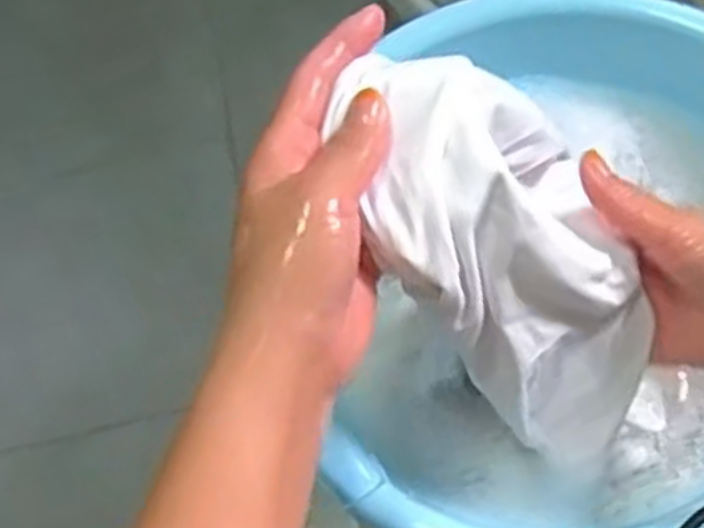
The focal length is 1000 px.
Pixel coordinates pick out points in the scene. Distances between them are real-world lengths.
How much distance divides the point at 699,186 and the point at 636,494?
19.7 cm

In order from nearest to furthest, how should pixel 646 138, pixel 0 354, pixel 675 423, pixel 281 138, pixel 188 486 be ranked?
pixel 188 486 < pixel 281 138 < pixel 675 423 < pixel 646 138 < pixel 0 354

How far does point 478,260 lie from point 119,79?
87.2cm

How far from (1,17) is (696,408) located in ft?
3.227

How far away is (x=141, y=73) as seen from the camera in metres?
1.202

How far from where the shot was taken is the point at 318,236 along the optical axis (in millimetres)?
366

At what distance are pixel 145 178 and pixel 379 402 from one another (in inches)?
24.39

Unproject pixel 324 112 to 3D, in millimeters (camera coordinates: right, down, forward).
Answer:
(-10, -60, 401)

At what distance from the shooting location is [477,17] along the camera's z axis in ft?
2.050

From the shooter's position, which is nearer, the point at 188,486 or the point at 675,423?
the point at 188,486

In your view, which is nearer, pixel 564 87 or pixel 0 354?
pixel 564 87

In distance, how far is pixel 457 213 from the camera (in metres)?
0.389

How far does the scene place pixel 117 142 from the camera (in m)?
1.163

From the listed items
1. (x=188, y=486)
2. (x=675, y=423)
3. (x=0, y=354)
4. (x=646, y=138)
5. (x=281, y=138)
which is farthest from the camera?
(x=0, y=354)

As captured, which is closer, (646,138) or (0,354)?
(646,138)

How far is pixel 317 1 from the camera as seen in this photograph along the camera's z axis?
1172 millimetres

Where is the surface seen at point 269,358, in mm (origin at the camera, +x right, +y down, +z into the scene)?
(-28, 33, 354)

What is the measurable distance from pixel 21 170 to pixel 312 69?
82.8 centimetres

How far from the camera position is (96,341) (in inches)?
44.19

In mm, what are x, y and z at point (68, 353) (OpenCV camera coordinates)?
(-297, 96, 1116)

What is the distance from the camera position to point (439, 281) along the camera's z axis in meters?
0.398

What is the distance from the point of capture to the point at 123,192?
3.734 feet

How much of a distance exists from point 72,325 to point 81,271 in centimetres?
5.8
